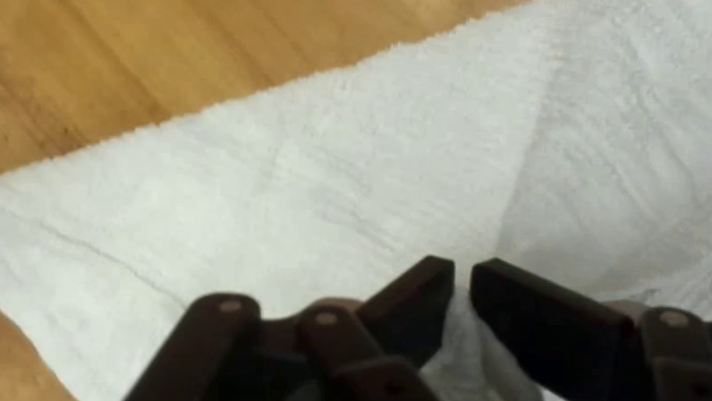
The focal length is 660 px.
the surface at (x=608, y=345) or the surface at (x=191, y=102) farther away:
surface at (x=191, y=102)
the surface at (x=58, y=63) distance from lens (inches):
13.0
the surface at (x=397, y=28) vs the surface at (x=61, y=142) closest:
surface at (x=397, y=28)
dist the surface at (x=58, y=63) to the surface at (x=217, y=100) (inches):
3.7
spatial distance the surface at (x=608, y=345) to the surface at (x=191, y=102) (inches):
9.2
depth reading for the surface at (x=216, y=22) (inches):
11.9
